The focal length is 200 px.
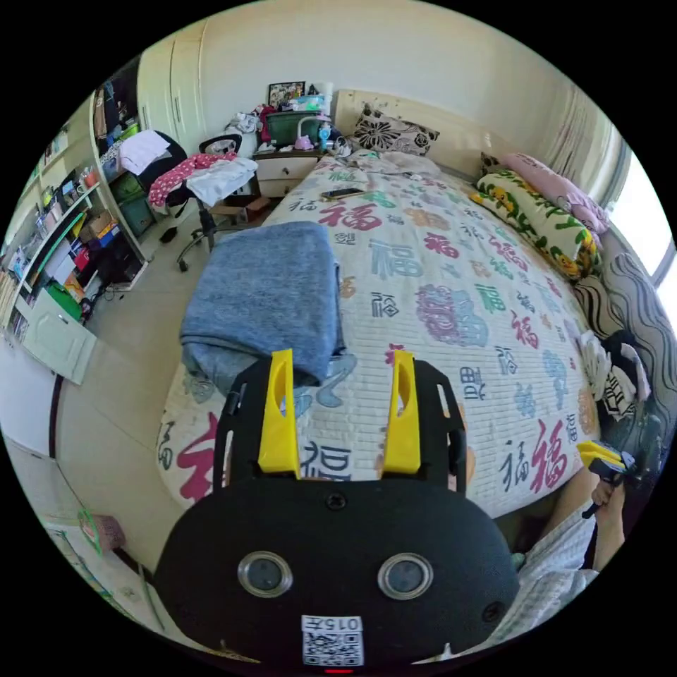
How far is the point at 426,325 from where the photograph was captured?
36.8cm

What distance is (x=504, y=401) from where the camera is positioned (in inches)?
11.72

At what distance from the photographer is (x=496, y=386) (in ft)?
1.025

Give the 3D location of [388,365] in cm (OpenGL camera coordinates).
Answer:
(7.7, -3.5, -32.3)

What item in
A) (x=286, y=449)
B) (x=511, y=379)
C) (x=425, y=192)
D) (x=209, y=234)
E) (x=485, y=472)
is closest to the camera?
(x=286, y=449)

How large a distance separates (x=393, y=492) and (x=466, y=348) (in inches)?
15.06

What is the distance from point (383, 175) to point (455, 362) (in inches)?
43.23

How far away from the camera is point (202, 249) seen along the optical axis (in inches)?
42.89

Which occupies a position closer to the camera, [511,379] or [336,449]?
[336,449]

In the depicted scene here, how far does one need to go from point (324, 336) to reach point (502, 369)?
370 mm

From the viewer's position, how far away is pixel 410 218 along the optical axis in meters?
0.588

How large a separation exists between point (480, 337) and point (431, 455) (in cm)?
40.6

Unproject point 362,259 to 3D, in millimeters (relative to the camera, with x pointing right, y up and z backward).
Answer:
(48, 204, -446)

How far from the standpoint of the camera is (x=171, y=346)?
760mm

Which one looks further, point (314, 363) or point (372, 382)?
point (372, 382)

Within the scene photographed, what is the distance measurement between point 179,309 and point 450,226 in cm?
135.4

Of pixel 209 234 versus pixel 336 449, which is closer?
pixel 336 449

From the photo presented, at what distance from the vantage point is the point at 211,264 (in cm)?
32.7

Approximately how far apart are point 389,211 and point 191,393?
774mm

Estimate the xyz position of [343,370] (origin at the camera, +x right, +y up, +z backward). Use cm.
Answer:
(0.1, -4.2, -31.8)

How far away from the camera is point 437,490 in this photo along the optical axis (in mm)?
46

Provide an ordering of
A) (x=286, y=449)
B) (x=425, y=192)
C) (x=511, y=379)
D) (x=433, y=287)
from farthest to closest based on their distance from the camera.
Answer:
(x=425, y=192)
(x=433, y=287)
(x=511, y=379)
(x=286, y=449)

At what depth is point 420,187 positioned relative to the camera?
2.631 feet
